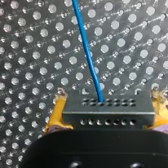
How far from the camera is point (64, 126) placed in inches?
4.53

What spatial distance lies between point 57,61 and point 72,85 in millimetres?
34

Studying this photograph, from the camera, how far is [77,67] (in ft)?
0.954

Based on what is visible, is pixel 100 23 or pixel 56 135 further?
pixel 100 23

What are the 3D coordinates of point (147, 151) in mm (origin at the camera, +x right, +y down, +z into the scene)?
(20, 22, 76)

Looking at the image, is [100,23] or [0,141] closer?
[100,23]

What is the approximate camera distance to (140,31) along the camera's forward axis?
0.263m

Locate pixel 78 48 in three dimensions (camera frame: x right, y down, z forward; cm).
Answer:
(-0.6, -4.1, 28.6)

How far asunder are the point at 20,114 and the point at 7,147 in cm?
5.4

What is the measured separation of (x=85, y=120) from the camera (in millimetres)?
113

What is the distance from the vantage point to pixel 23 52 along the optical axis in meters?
0.302

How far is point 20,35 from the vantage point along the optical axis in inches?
11.74

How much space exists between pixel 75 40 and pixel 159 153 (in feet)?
0.730

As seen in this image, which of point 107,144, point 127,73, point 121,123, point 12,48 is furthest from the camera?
point 12,48

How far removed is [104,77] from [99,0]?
8.5cm

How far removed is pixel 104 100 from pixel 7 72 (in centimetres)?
22.3

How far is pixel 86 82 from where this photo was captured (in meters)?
0.293

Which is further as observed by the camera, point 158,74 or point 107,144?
point 158,74

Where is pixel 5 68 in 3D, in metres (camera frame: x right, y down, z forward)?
(-0.096, -0.018, 0.313)

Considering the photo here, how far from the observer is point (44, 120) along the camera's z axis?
1.046 ft

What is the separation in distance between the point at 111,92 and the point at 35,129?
11.3 cm

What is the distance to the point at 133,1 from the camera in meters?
0.258

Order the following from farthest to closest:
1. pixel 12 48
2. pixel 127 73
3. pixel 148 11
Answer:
pixel 12 48, pixel 127 73, pixel 148 11
